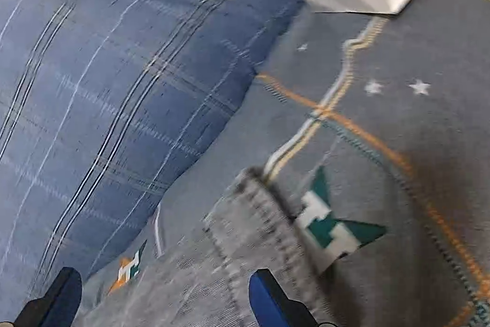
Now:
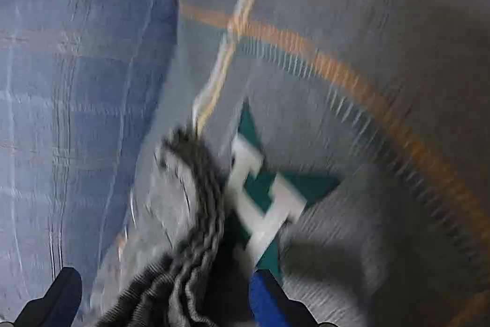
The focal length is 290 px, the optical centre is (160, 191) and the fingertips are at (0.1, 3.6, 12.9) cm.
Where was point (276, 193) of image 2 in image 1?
[336, 235]
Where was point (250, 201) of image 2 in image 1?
[312, 237]
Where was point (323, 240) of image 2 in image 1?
[368, 271]
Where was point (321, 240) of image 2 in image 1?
[367, 270]
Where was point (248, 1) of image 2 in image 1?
[337, 96]
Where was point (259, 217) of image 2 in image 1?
[319, 249]
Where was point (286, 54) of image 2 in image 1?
[362, 143]
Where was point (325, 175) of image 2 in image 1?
[377, 228]
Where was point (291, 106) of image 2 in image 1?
[359, 179]
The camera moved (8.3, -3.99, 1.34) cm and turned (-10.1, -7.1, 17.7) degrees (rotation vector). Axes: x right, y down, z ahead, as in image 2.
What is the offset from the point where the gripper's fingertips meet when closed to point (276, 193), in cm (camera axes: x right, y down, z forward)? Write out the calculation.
In image 1: (336, 235)
Lens distortion: too large to triangulate
Depth by eye ≈ 15.0 cm
Right of the camera ≈ 6.4 cm
Down from the camera ≈ 0.1 cm
Offset = (right, down, depth) - fingertips = (6.4, 0.1, 15.0) - (0.1, 3.6, 12.9) = (6.3, -3.5, 2.1) cm
Between the fingers? no
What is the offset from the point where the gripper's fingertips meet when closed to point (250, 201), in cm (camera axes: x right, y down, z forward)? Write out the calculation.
In image 1: (312, 237)
Lens distortion: too large to triangulate
Depth by eye ≈ 16.9 cm
Right of the camera ≈ 5.5 cm
Down from the camera ≈ 0.6 cm
Offset = (right, down, depth) - fingertips = (5.5, 0.6, 16.9) - (0.1, 3.6, 12.9) = (5.4, -3.0, 4.0) cm
Between the fingers? no
